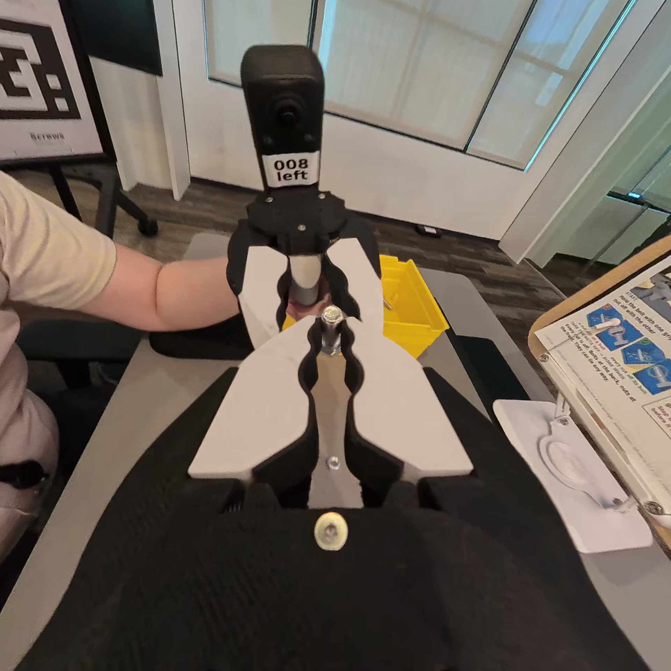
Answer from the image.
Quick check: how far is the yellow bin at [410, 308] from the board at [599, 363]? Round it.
0.30 m

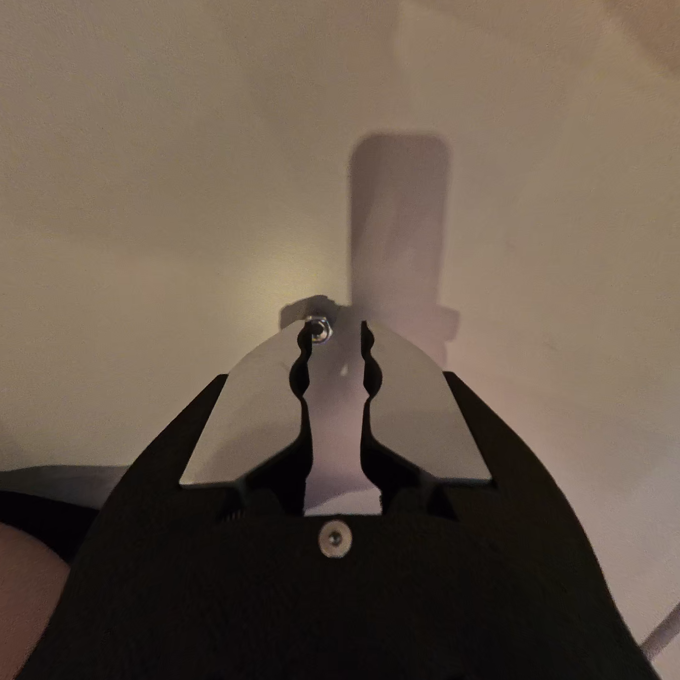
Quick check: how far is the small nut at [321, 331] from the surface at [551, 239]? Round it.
0.13 m

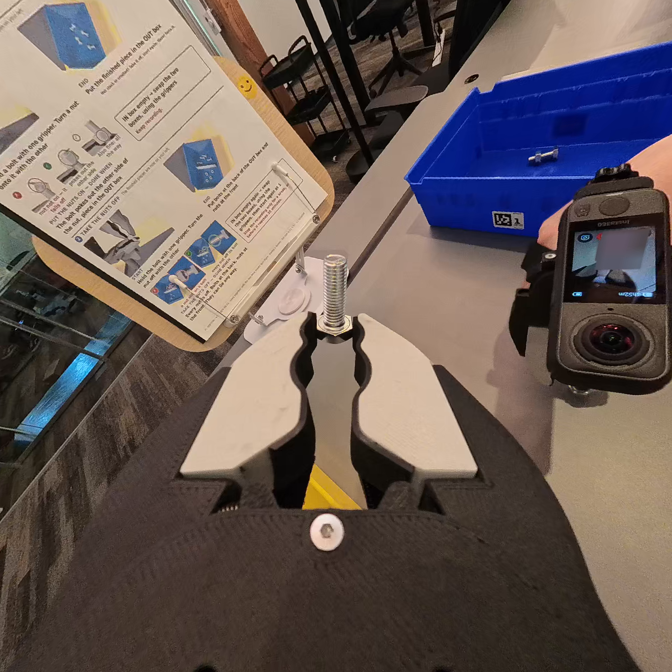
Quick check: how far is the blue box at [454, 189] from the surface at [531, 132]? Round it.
0.21 m

